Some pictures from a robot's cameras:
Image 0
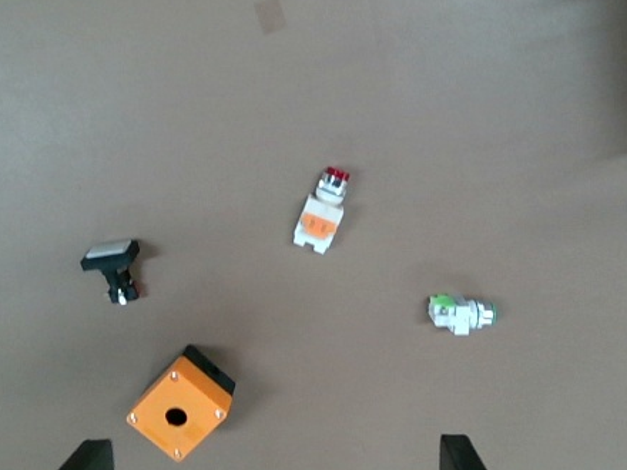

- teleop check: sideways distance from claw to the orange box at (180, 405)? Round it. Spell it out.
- twelve centimetres to the left
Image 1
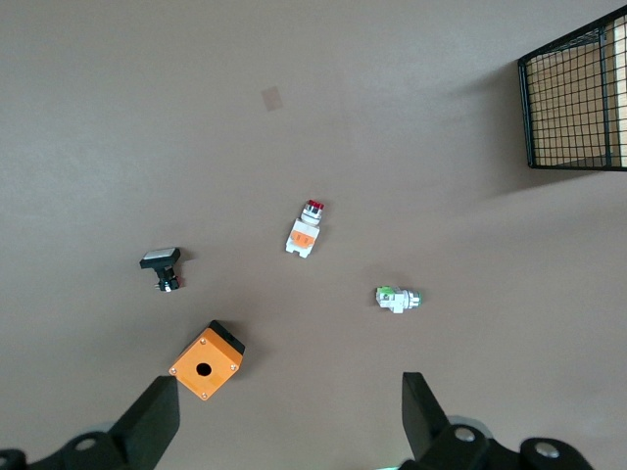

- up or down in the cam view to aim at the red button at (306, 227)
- up
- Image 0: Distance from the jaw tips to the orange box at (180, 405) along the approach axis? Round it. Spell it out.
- thirty-seven centimetres
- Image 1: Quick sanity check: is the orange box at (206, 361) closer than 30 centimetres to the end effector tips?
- no
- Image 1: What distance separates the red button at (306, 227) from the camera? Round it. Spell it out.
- fifty-five centimetres
